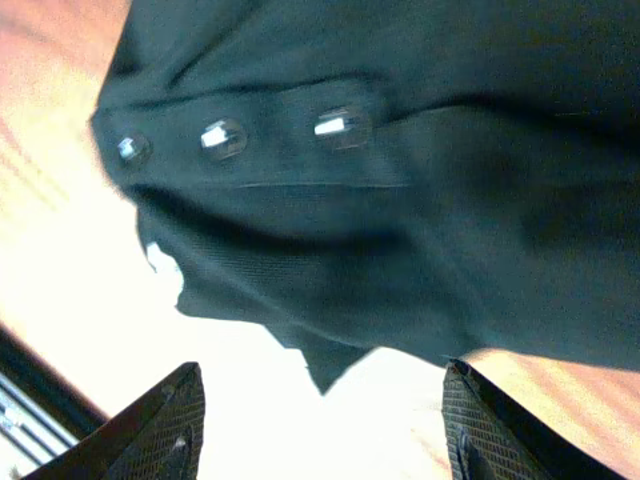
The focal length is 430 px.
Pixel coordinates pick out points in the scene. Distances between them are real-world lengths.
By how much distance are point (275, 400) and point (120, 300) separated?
0.105 meters

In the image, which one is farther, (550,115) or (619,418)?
(619,418)

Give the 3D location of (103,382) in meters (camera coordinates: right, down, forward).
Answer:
(-0.138, 0.091, 0.276)

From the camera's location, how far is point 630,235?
121 millimetres

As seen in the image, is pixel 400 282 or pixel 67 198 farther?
pixel 67 198

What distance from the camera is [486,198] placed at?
0.129 metres

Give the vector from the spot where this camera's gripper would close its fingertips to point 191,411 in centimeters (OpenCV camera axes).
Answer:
(-2.6, 0.0, -0.9)

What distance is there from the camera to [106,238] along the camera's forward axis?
0.237m

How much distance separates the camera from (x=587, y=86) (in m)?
0.126

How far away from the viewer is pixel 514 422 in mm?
66

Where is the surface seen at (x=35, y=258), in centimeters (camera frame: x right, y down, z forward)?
(-17.3, 1.1, 26.2)

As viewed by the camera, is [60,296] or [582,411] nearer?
[582,411]

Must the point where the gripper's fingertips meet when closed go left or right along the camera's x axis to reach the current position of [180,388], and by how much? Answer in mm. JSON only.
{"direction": "left", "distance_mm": 26}

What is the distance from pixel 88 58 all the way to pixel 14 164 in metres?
0.086

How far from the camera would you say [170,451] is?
2.99 inches

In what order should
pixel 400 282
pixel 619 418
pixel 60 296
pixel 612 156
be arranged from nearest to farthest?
pixel 612 156, pixel 400 282, pixel 619 418, pixel 60 296

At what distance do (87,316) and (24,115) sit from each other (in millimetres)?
119

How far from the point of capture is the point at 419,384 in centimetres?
19.9

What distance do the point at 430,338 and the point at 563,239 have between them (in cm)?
5.5

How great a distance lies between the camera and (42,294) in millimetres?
270

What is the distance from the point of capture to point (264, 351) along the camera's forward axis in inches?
8.81

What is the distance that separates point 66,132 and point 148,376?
14.6 cm

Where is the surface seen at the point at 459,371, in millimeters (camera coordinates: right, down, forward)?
(28, 26, 87)

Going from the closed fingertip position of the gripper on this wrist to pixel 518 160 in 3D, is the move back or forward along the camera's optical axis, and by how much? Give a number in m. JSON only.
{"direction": "forward", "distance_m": 0.031}

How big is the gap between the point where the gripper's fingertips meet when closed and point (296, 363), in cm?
12.7

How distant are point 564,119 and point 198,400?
0.416 ft

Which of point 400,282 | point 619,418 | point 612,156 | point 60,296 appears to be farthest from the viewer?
point 60,296
